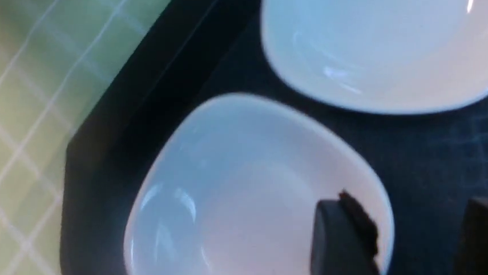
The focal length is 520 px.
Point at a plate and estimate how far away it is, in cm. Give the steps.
Location: (247, 195)
Opposite edges: (137, 195), (387, 195)
Size in the image = 387 - 137 = 250 px
Real size ≈ 13.3 cm
Depth = focal length × real size / size in the image = 520 × 13.3 / 250 = 27.7 cm
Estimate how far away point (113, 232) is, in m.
0.322
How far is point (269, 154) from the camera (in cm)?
26.7
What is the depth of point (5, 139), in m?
0.370
